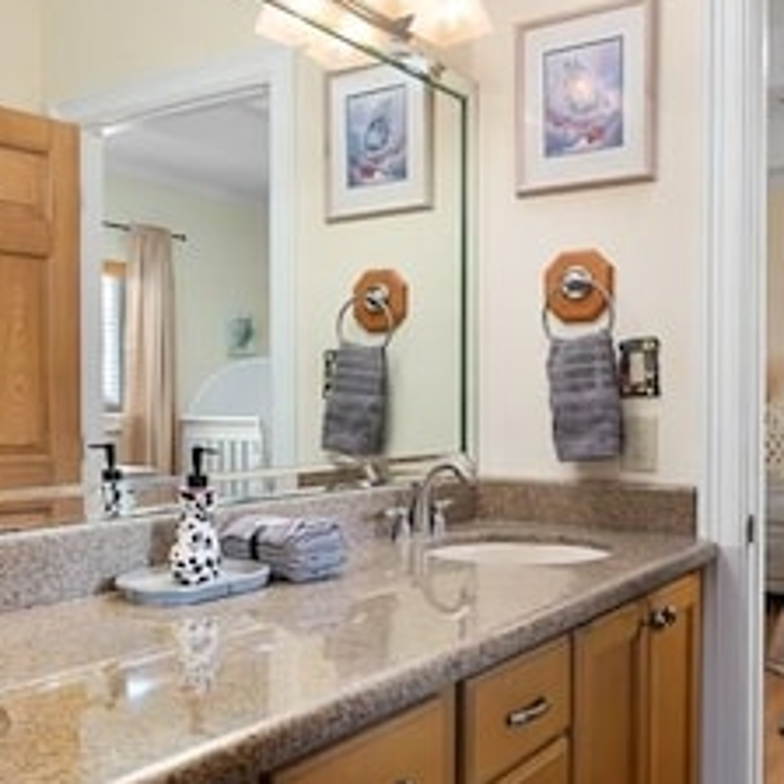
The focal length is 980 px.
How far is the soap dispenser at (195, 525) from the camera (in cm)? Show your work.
Opposite edges: (195, 445), (195, 586)
True span ≈ 21.2 cm
Apparent span = 586 − 445 = 141 px
Depth = focal length × true span ÷ apparent span = 980 × 21.2 ÷ 141 = 147.3 cm
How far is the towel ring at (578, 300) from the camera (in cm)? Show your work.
Opposite edges: (577, 262), (577, 335)
True span ≈ 16.1 cm
Apparent span = 335 − 262 = 73 px
Depth = focal length × true span ÷ apparent span = 980 × 16.1 ÷ 73 = 216.1 cm
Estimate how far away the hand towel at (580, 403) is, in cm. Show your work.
Opposite edges: (580, 333), (593, 464)
True span ≈ 28.4 cm
Apparent span = √((593 − 580)² + (464 − 333)²) = 132 px
Depth = focal length × true span ÷ apparent span = 980 × 28.4 ÷ 132 = 210.8 cm
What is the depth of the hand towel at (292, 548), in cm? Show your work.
Opposite edges: (220, 545), (348, 548)
True span ≈ 21.2 cm
Apparent span = √((348 − 220)² + (548 − 545)²) = 128 px
Depth = focal length × true span ÷ apparent span = 980 × 21.2 ÷ 128 = 162.3 cm
